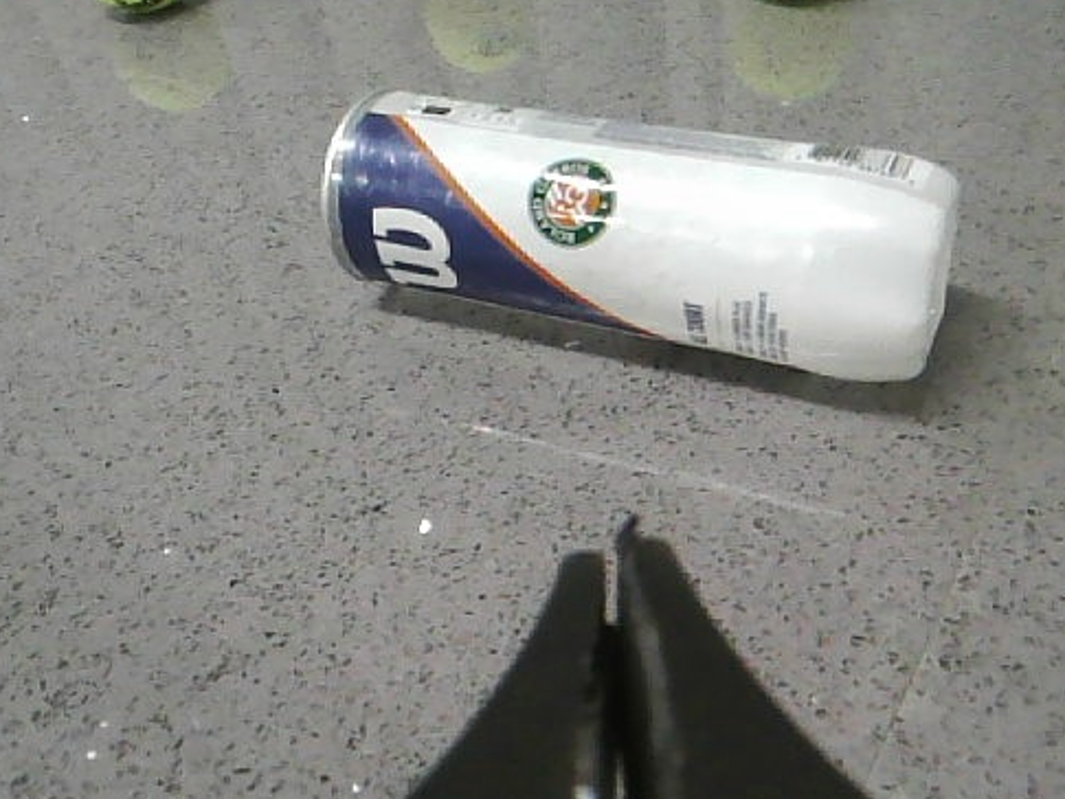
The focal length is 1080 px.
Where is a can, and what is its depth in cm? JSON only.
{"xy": [774, 251], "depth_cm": 32.5}
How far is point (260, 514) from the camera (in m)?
0.34
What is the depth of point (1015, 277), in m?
0.40
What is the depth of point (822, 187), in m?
0.33
